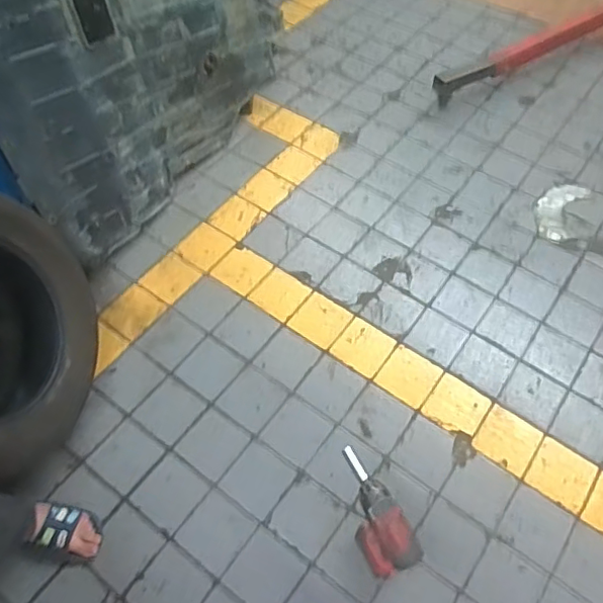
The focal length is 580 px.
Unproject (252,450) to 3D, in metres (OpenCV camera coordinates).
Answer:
(-0.123, 0.382, 1.507)

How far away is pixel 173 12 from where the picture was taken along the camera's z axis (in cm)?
177.6

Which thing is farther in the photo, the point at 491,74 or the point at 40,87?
the point at 491,74

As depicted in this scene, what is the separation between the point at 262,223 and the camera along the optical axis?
193.1 centimetres

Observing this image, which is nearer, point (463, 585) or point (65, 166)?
point (463, 585)

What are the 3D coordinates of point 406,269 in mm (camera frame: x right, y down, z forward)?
(332, -102, 1795)

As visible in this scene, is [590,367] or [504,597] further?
[590,367]

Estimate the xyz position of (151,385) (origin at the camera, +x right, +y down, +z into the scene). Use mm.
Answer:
(-413, 232, 1633)

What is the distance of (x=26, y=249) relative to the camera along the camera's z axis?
144.2 cm

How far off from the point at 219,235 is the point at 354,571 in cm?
107.3

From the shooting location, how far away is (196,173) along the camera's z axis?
2.00 metres

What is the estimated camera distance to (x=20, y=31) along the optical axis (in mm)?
1413

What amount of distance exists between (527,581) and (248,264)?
1145mm

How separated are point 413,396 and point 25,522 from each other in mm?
980

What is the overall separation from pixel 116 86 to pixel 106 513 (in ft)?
3.83

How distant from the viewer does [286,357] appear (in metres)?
1.65

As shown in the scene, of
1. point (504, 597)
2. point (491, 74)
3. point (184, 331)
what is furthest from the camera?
point (491, 74)

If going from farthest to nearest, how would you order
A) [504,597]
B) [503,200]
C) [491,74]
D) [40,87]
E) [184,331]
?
[491,74]
[503,200]
[184,331]
[40,87]
[504,597]

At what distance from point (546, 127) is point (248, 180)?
1.16 meters

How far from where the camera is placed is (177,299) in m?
1.76

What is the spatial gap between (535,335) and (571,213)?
52.9 centimetres

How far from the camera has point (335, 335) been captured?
168.0cm

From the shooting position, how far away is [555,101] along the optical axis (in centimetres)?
222.0
